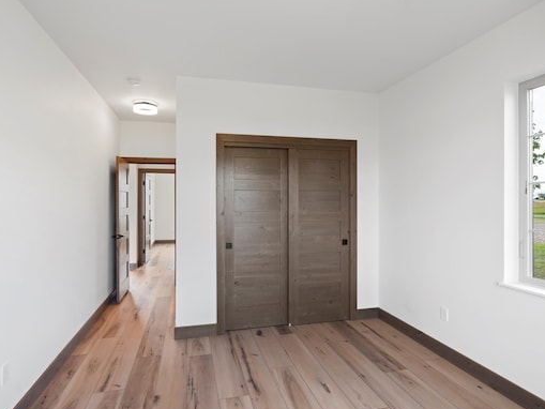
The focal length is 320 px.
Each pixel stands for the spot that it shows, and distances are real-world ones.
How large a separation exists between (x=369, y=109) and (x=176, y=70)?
2253 mm

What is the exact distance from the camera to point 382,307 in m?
3.80

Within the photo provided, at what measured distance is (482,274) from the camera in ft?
8.26

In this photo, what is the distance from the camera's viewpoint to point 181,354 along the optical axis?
291 centimetres

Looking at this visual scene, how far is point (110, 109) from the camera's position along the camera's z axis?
4414mm

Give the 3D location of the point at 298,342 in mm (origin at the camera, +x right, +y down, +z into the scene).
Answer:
(255, 1378, 3183)

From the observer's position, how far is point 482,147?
251 centimetres

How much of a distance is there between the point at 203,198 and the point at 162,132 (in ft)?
7.86

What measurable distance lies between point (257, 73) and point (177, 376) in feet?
9.37

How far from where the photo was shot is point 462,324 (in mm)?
2693

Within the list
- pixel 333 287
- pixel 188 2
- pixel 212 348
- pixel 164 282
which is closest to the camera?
pixel 188 2

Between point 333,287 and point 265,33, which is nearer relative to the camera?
point 265,33

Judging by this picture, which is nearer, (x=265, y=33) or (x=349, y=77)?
(x=265, y=33)

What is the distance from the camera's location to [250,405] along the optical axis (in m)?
2.18

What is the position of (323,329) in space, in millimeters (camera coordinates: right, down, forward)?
(567, 1382, 3525)

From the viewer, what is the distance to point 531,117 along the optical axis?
7.58 feet

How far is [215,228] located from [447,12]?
265 cm

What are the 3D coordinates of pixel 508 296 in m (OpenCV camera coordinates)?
(1.69, 0.66, 2.31)

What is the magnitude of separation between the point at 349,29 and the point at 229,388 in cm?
285

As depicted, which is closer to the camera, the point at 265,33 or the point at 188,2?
the point at 188,2

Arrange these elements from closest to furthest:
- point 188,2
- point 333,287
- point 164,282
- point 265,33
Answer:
point 188,2 → point 265,33 → point 333,287 → point 164,282

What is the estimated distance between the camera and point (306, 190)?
368cm

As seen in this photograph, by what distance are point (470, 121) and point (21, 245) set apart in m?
3.43
